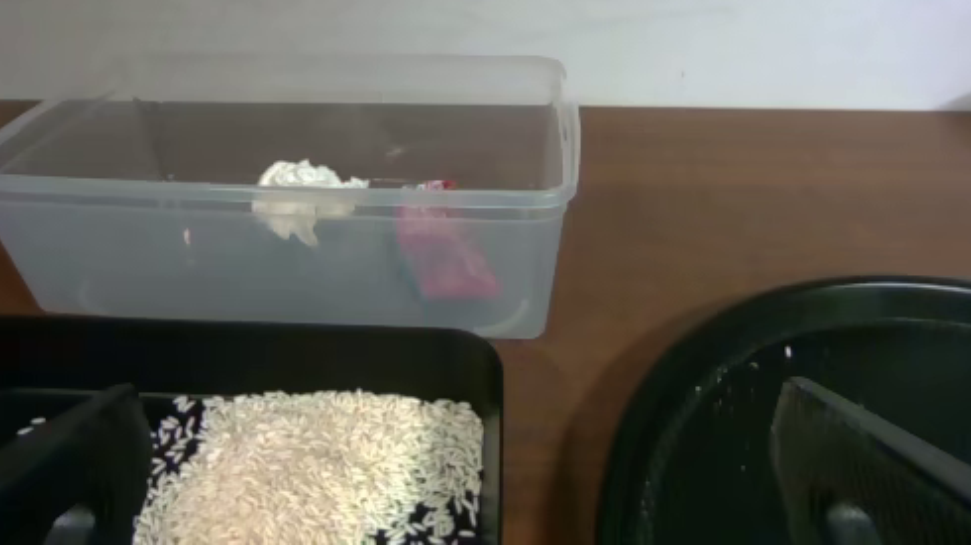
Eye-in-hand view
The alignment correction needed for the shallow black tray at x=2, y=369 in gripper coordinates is 0.229 m to the left and 0.146 m down.
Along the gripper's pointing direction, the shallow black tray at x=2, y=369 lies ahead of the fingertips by 0.172 m.
